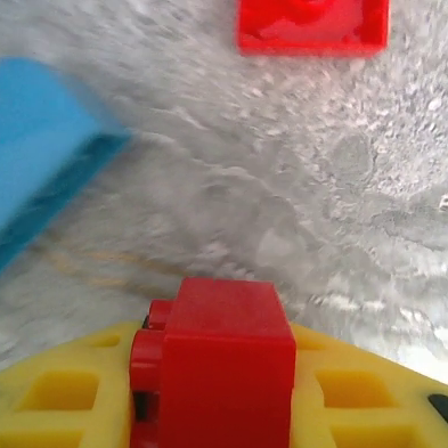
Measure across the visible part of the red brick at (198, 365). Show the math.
Real size: about 2.5 cm
Endpoints: (130, 365), (294, 365)
Size in the image = 294 - 130 = 164 px
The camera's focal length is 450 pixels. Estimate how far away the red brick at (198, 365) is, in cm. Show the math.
Depth = focal length * real size / size in the image = 450 * 2.5 / 164 = 6.9 cm
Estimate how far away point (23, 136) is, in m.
0.08
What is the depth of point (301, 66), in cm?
10.8
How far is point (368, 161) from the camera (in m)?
0.11
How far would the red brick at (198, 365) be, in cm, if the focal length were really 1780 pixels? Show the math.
Depth = focal length * real size / size in the image = 1780 * 2.5 / 164 = 27.1 cm
